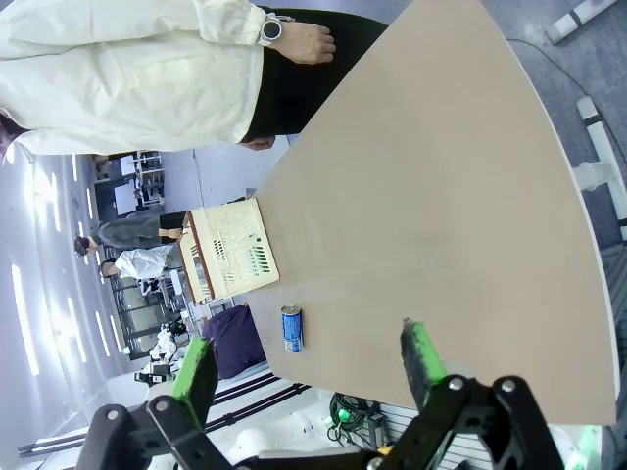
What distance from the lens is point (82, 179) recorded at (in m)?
5.982

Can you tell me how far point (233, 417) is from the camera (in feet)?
5.251

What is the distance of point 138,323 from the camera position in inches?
256.01

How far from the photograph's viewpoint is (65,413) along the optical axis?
9.606 ft

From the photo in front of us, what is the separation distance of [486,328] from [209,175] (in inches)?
198.26

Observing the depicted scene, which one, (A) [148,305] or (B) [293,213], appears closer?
(B) [293,213]

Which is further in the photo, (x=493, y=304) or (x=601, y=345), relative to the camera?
(x=493, y=304)

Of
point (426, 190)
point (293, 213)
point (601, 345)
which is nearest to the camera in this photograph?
point (601, 345)

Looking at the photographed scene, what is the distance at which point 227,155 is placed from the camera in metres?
4.105

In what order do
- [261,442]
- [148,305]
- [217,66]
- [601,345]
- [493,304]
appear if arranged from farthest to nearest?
[148,305] > [261,442] > [217,66] > [493,304] > [601,345]

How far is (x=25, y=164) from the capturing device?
11.823 feet

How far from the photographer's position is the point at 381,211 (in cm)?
57.8

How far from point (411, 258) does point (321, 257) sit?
0.900ft

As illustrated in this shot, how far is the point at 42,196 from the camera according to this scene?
4157 mm

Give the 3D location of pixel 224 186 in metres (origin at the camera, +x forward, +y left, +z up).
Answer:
(4.475, 1.145, 0.738)

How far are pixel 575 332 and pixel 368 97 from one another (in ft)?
1.498

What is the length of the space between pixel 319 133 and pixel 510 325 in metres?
0.491

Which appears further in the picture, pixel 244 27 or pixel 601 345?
pixel 244 27

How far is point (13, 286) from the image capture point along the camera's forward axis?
2.713 m

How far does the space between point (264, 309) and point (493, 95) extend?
1.004 meters

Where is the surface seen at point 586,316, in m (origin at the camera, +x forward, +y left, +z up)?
(0.304, -0.308, -0.083)

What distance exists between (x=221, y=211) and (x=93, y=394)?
4925 mm

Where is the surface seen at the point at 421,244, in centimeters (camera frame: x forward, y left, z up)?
(51.4, -16.5, -0.2)
